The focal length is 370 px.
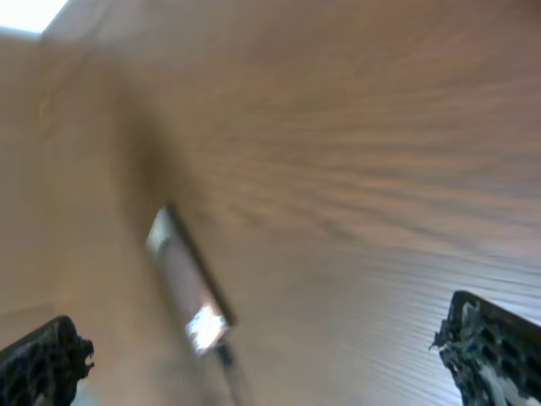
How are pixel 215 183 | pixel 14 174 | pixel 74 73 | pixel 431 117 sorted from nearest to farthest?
pixel 431 117, pixel 215 183, pixel 74 73, pixel 14 174

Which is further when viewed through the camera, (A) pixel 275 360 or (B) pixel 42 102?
(B) pixel 42 102

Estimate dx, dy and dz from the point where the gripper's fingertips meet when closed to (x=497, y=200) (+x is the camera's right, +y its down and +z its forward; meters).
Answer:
(0.120, -0.036, 0.095)

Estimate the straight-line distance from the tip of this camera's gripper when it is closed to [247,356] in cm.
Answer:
27.8

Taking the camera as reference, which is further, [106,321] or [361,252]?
[106,321]

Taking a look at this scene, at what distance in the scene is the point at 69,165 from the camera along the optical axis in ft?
2.189

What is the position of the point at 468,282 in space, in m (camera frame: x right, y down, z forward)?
(0.107, 0.043, 0.204)

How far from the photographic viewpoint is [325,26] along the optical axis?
249 millimetres

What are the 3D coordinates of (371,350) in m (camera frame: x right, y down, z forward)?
(0.068, 0.100, 0.251)

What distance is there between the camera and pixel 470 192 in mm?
198

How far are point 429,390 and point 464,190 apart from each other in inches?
4.84

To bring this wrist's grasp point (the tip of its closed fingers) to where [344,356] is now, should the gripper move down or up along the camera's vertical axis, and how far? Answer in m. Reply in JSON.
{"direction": "down", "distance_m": 0.077}

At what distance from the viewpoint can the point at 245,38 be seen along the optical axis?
30.4cm

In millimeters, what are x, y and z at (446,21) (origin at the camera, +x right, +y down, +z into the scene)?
(93, -96, 197)

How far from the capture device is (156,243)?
1.431 ft

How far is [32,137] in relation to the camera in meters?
0.761

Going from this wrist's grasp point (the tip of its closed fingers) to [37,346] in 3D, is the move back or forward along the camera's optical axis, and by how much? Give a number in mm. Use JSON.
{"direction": "back", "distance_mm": 20}

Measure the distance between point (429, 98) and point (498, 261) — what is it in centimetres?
9.3

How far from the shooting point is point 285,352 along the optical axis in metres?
0.310

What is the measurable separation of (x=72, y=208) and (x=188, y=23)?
0.482 meters

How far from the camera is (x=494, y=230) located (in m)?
0.193

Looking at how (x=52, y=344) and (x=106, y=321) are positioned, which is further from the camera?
(x=106, y=321)

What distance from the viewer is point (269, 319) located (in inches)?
12.60

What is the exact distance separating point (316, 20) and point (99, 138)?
41.9cm

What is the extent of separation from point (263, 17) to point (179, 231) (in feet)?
0.762

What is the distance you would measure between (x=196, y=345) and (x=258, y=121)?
253 mm

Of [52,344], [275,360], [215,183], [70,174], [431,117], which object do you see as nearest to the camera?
[52,344]
